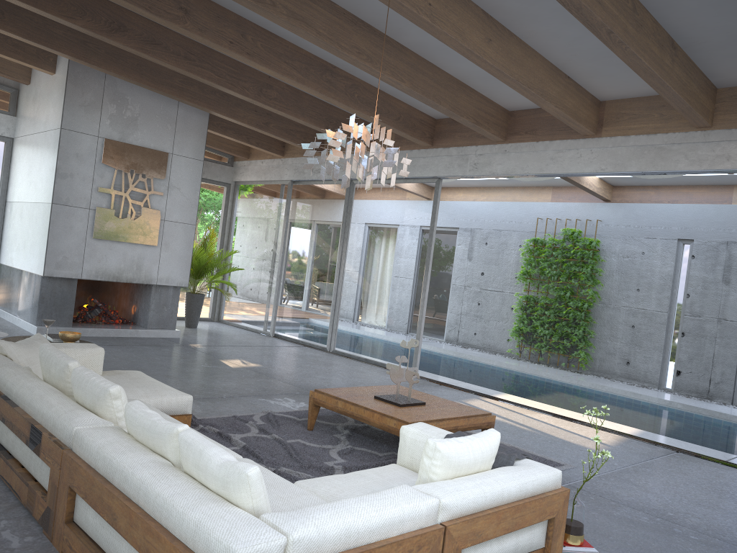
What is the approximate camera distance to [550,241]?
11.7m

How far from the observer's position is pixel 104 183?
8615 mm

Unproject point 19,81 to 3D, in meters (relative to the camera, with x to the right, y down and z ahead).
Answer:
(-5.04, -2.82, 9.22)

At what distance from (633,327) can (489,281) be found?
310 cm

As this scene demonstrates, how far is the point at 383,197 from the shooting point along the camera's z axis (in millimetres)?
9511

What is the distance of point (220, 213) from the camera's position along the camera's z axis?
12.3m

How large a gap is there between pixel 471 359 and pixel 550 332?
1.53m

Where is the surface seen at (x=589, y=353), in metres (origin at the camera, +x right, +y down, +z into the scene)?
(3.92, 1.36, 11.34)

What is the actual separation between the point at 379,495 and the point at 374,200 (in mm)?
7460

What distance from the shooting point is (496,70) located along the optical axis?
5.70 meters

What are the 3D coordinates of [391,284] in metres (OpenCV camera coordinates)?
(0.34, 0.11, 9.24)

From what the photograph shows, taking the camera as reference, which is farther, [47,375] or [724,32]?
[724,32]

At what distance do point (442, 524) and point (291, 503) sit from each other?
70 centimetres

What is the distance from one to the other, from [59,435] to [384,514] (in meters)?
1.63

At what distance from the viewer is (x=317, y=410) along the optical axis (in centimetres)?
522

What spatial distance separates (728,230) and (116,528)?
10.1m

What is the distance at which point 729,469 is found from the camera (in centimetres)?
574

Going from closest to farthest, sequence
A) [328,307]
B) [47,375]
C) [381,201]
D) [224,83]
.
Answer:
[47,375] → [224,83] → [381,201] → [328,307]

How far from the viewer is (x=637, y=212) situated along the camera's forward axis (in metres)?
10.9

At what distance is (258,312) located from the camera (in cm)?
1144

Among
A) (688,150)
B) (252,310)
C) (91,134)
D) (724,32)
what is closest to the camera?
(724,32)

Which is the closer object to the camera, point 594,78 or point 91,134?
point 594,78

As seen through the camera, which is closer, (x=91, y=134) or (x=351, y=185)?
(x=91, y=134)
